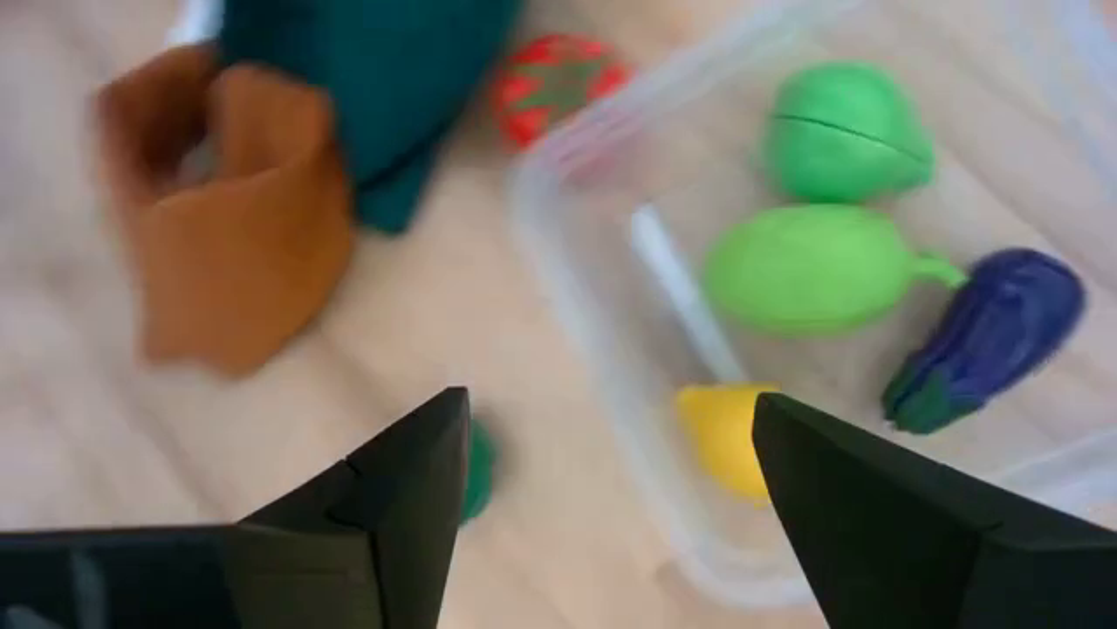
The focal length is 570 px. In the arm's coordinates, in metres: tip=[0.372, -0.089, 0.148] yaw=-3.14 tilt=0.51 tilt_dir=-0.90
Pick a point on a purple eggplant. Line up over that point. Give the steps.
Purple eggplant: at (978, 332)
Spot straight below the gripper: (693, 374)
Offset right in the image ≈ 0.098 m
Offset up in the image ≈ 0.019 m
Image right, in the arm's axes = (cos(yaw), sin(yaw)) = (cos(-3.14), sin(-3.14)) = (-1.000, -0.002)
Image up, in the arm's axes = (-sin(yaw), cos(yaw)) = (0.002, -1.000)
Move = offset right × image right + offset up × image up = 0.098 × (-1.000, -0.002) + 0.019 × (0.002, -1.000) = (-0.098, -0.019) m
Goal = tip + move = (0.372, -0.089) + (-0.098, -0.019) = (0.274, -0.108) m
Length of the move = √((-0.098)² + (-0.019)²) = 0.100 m
Lined up to begin with (within 0.02 m)? 0.100 ≥ 0.02, so no
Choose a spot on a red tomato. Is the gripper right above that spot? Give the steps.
Red tomato: at (557, 86)
Spot straight below the gripper: (693, 374)
Offset right in the image ≈ -0.046 m
Offset up in the image ≈ 0.114 m
Image right, in the arm's axes = (cos(yaw), sin(yaw)) = (cos(-3.14), sin(-3.14)) = (-1.000, -0.002)
Image up, in the arm's axes = (-sin(yaw), cos(yaw)) = (0.002, -1.000)
Move = offset right × image right + offset up × image up = -0.046 × (-1.000, -0.002) + 0.114 × (0.002, -1.000) = (0.046, -0.114) m
Goal = tip + move = (0.372, -0.089) + (0.046, -0.114) = (0.418, -0.203) m
Length of the move = √(0.046² + (-0.114)²) = 0.123 m
Lined up (within 0.02 m)? 0.123 ≥ 0.02, so no
